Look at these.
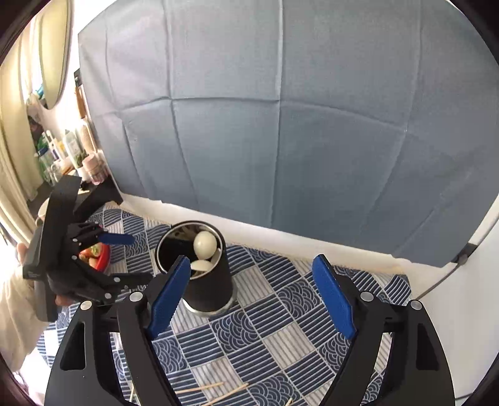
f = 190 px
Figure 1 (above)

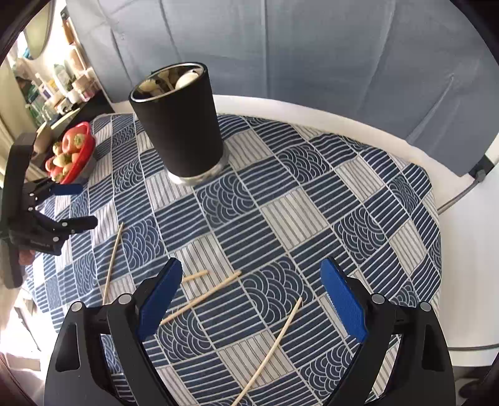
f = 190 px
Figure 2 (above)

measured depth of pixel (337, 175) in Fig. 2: 297 millimeters
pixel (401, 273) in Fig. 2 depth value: 215 millimeters
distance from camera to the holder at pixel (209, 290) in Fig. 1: 261 millimeters
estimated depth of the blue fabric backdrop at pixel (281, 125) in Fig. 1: 287 millimeters
